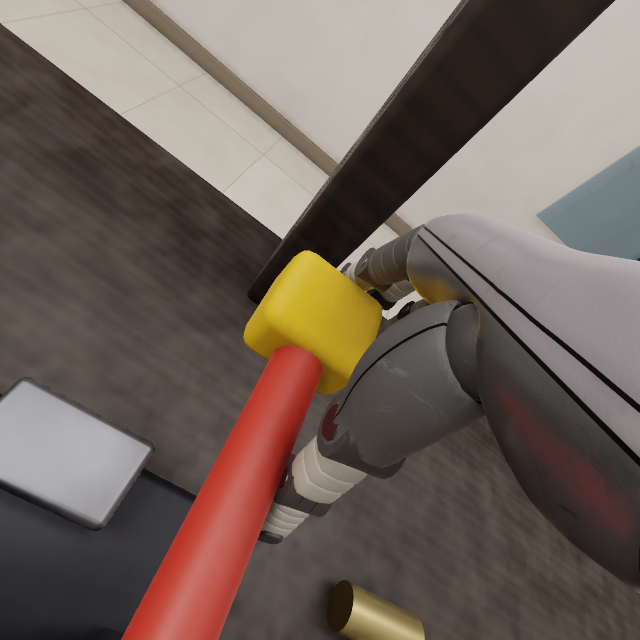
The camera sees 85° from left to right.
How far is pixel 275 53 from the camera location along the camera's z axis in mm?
1757

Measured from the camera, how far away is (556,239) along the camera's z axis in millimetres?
1961

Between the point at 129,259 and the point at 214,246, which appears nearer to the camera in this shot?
the point at 129,259

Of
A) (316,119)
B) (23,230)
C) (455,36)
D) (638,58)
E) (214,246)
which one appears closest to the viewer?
(455,36)

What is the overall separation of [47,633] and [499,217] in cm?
225.9

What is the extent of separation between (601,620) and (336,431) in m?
0.753

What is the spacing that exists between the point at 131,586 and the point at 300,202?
1803 millimetres

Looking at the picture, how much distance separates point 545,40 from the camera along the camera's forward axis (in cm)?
19.3

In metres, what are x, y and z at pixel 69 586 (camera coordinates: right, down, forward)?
(-0.163, 0.173, 0.226)

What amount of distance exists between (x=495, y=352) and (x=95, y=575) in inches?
11.88

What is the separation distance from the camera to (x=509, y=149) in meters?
1.726

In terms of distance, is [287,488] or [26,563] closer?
[287,488]

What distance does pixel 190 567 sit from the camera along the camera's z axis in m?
0.094

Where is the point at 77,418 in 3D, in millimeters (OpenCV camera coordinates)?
(-163, 66, 234)

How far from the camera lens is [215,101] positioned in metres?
1.842

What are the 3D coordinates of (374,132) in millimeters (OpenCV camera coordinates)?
(40, -138, 257)

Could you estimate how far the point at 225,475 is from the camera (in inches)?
4.35

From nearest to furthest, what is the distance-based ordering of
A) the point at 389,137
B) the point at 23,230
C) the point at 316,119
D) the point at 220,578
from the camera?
the point at 220,578
the point at 389,137
the point at 23,230
the point at 316,119

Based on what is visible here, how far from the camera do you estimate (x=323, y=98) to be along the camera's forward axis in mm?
1832

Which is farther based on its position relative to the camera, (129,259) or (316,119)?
(316,119)

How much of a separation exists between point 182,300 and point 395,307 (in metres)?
1.602

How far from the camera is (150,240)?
1.346 ft

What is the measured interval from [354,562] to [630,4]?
2012 millimetres
